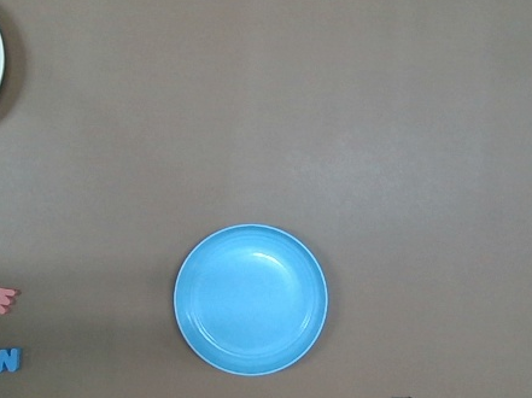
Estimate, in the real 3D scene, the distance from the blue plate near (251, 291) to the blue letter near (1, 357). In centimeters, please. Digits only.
34.5
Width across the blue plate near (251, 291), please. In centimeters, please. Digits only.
19.8
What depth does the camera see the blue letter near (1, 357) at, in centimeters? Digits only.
61.8
